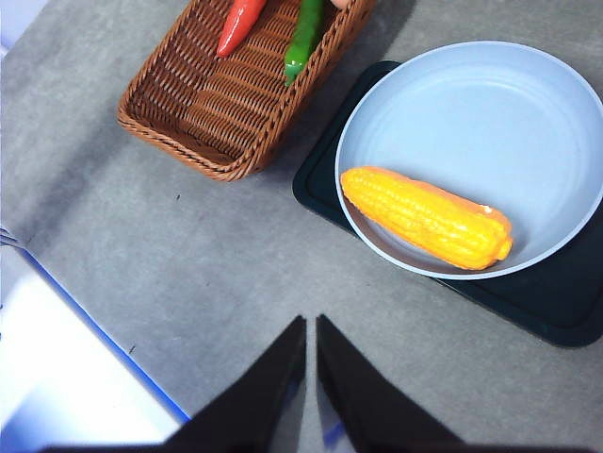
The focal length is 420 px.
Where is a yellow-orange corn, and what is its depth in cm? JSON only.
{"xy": [426, 215], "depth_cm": 30.1}
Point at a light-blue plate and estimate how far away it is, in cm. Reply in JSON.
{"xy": [490, 124], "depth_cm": 35.1}
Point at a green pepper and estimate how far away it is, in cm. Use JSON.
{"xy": [303, 39], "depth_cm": 41.0}
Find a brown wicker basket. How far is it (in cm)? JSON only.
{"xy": [227, 105], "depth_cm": 45.7}
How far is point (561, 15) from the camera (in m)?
0.370
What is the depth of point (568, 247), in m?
0.300
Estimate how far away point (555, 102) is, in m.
0.330
